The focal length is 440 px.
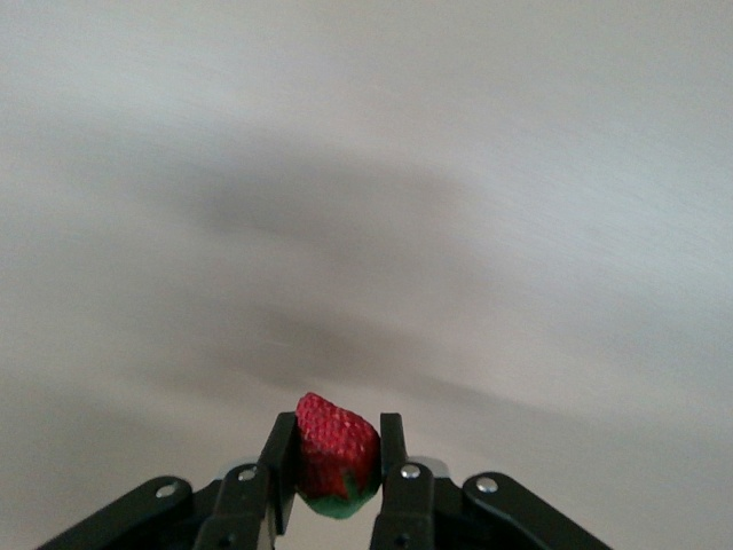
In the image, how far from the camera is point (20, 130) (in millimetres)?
229

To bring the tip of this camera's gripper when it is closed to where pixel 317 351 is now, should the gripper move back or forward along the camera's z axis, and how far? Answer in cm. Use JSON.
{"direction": "forward", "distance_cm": 6.0}

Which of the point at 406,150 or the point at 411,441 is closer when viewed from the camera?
the point at 406,150

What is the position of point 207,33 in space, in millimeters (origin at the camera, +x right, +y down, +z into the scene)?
(-76, -114, 207)

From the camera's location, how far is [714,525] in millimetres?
208

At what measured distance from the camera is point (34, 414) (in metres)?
0.257

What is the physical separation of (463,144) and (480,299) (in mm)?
71

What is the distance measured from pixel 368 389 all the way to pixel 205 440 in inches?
3.84

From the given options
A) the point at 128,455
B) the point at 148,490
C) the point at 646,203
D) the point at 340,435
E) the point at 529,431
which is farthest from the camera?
the point at 128,455

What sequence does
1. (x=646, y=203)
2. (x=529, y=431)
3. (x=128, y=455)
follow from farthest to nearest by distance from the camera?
(x=128, y=455) → (x=529, y=431) → (x=646, y=203)

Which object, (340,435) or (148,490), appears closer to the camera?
(148,490)

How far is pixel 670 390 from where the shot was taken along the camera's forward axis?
0.201 meters

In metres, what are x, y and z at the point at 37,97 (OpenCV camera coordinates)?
(-0.170, -0.092, 0.225)

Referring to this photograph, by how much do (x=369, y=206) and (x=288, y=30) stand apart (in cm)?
8.8

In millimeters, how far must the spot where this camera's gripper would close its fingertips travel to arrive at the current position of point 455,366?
75

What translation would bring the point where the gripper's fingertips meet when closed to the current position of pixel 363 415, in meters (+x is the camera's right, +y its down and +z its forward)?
(0.008, 0.011, 0.063)

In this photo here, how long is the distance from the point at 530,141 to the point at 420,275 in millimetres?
77

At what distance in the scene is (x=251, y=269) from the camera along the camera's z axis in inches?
8.75

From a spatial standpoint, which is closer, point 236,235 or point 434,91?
point 434,91

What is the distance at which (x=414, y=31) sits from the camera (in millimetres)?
193

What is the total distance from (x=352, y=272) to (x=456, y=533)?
0.130 m

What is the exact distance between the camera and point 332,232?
213mm

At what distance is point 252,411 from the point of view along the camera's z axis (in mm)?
236

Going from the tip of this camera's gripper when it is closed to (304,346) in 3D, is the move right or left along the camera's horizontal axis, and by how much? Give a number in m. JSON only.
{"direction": "left", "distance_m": 0.022}

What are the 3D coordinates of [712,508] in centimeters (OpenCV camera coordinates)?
(16.1, 10.9, 20.7)

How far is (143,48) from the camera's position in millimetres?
212

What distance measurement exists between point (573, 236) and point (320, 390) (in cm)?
14.2
